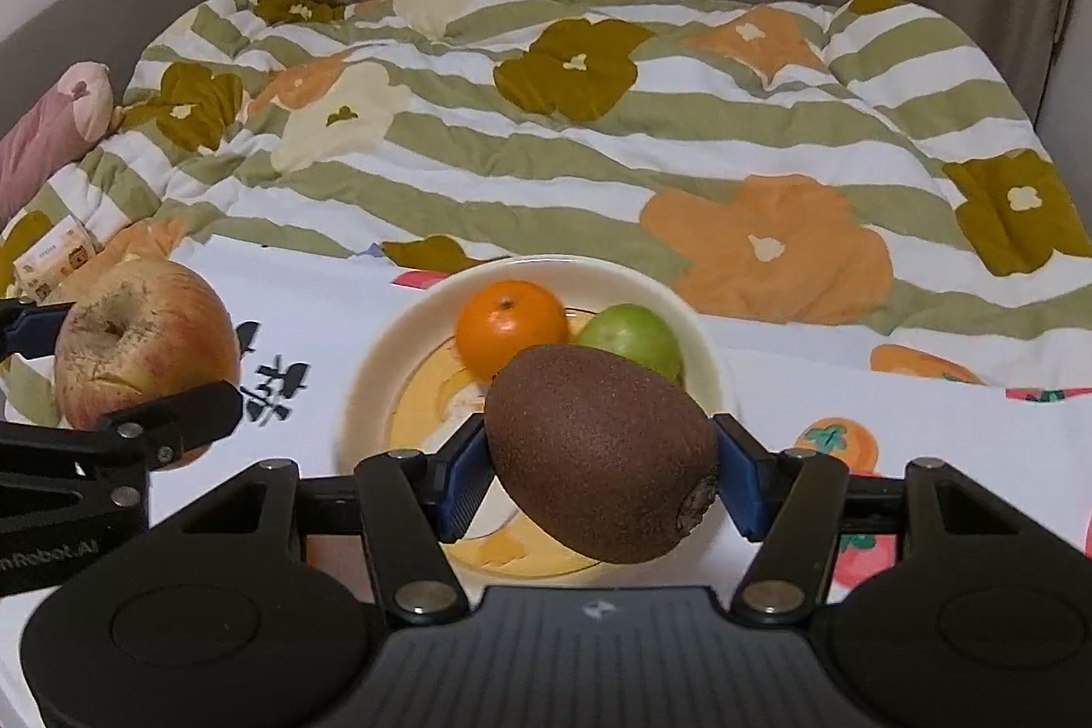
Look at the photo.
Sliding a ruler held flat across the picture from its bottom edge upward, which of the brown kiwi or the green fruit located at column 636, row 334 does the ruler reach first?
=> The brown kiwi.
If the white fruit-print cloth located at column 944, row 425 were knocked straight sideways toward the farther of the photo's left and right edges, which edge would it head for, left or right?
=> Left.
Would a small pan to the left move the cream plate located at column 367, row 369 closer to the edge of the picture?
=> No.
